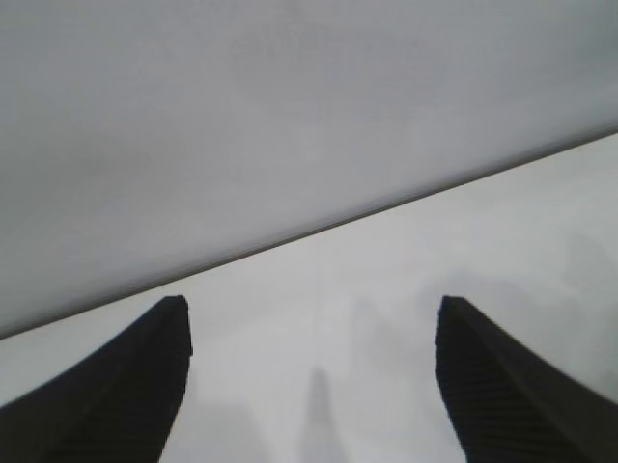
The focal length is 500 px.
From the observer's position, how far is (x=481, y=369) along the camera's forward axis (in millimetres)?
98

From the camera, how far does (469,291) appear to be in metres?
0.35

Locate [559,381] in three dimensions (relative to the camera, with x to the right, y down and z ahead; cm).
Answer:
(4.1, 2.7, 8.4)

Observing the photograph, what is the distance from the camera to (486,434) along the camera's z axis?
0.10 m

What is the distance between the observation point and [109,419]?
7.8cm

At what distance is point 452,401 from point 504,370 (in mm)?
30

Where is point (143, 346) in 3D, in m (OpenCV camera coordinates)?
(-0.032, 0.024, 0.094)

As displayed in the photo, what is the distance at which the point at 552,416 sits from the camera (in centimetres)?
7.3

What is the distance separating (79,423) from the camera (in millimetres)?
70

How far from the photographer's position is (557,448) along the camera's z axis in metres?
0.07

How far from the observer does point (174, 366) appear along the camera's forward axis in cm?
11.0

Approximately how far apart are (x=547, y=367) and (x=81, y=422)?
0.08m

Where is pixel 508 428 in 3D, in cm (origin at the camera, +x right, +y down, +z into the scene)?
(3.3, 3.6, 8.6)

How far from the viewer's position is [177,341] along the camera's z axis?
4.39 inches

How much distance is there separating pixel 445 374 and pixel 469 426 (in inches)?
0.61
